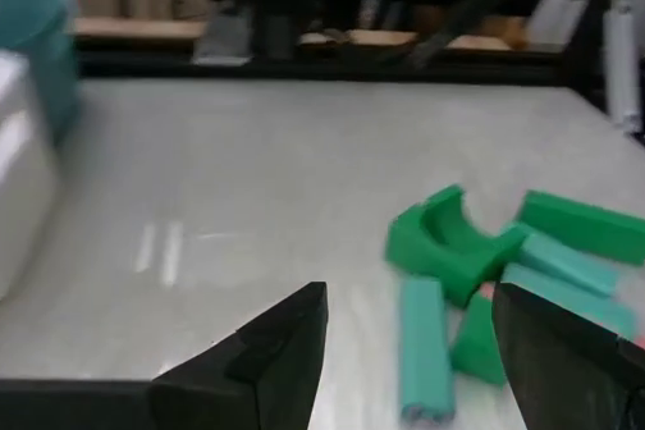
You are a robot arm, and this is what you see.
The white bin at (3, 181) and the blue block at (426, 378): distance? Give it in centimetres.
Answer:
23.3 centimetres
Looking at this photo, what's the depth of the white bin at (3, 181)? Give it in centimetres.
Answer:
20.9 centimetres
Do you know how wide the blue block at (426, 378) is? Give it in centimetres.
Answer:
2.3 centimetres
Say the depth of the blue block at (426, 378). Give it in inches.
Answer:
7.5 inches
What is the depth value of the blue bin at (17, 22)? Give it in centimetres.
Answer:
33.7 centimetres
